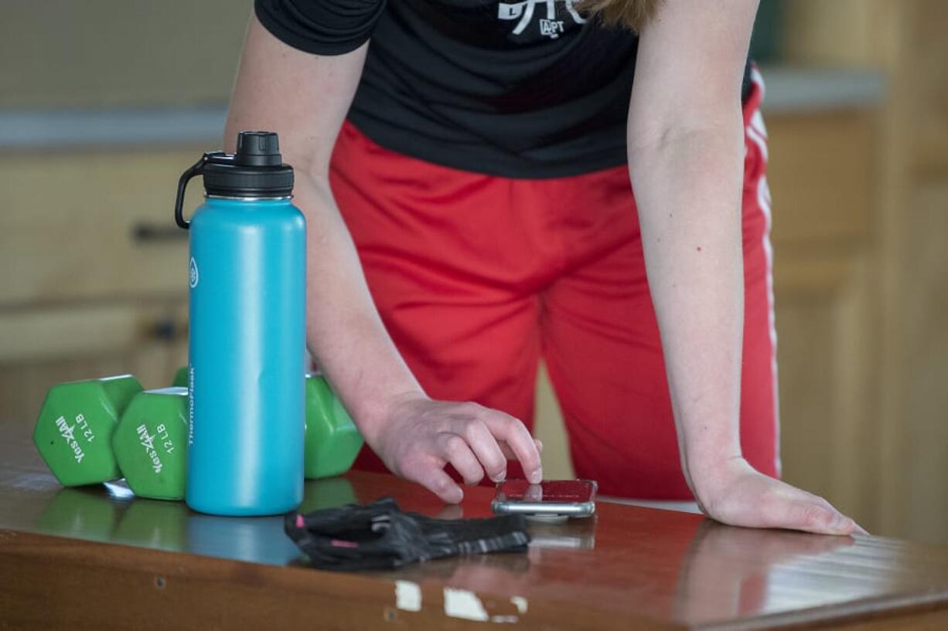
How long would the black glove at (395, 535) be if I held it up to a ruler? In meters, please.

0.18

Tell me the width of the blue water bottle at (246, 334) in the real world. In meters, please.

0.09

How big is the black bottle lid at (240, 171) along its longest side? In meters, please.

0.09

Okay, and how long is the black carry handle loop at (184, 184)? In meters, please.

0.06

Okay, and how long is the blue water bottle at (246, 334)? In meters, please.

0.31

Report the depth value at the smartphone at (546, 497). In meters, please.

1.90

